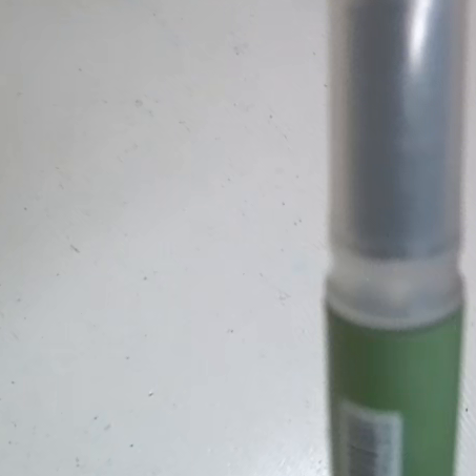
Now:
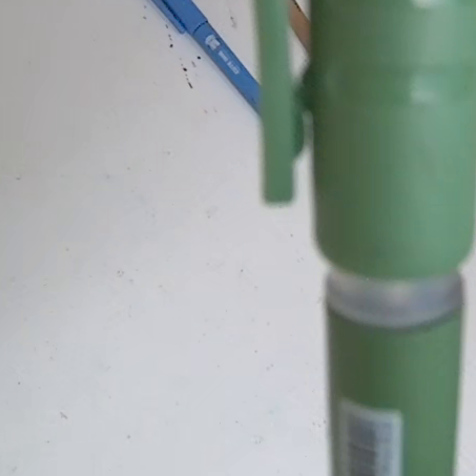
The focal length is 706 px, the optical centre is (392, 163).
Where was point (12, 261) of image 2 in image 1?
[17, 74]
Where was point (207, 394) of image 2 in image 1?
[230, 242]
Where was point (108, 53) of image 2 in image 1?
out of view
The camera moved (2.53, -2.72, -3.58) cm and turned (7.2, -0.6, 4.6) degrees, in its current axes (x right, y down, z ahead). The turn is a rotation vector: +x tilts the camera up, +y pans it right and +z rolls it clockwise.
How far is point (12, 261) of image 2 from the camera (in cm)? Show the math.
Same point in image 1: (17, 74)
Lens distortion: small, but non-square pixels can throw off triangulation
Depth by eye ≈ 32.0 cm
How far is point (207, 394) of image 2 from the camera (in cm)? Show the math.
Same point in image 1: (230, 242)
Lens distortion: small, but non-square pixels can throw off triangulation
Depth by eye ≈ 33.7 cm
